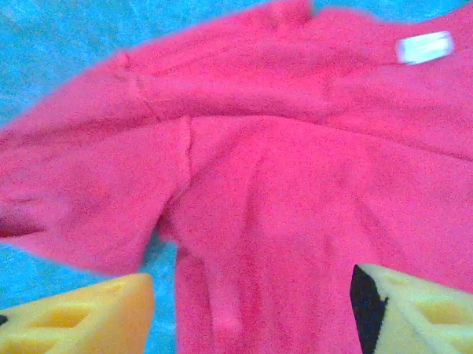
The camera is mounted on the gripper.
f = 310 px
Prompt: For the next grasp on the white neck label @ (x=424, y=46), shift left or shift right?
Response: right

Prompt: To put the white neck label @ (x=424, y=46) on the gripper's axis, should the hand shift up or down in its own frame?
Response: up

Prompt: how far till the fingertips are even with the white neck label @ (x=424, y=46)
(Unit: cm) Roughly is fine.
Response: 16

